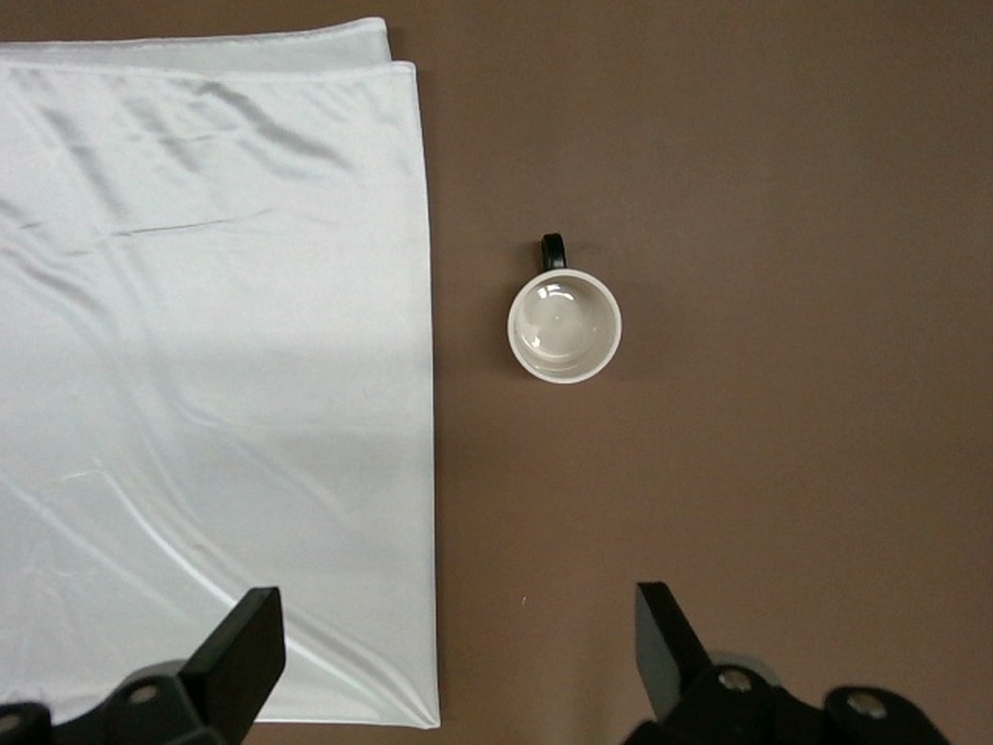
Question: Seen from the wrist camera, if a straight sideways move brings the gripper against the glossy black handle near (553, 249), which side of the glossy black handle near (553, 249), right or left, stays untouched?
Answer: Right

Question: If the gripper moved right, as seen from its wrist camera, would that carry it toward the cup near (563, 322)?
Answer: Yes

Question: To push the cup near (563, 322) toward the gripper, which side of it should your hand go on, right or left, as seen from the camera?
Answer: Right

